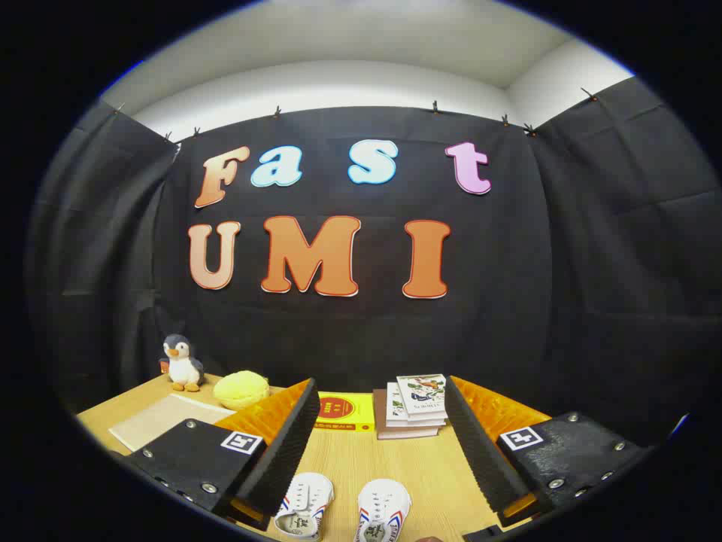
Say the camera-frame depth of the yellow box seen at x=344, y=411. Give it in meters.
Somewhere near 0.570 m.

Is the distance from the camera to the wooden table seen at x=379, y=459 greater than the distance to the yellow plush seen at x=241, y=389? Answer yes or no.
no

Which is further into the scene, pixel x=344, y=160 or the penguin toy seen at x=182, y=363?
I think pixel x=344, y=160.

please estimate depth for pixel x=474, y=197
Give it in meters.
Somewhere near 0.868 m.

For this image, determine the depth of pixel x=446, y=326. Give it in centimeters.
Looks like 83.7 cm.

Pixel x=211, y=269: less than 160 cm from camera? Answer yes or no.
yes

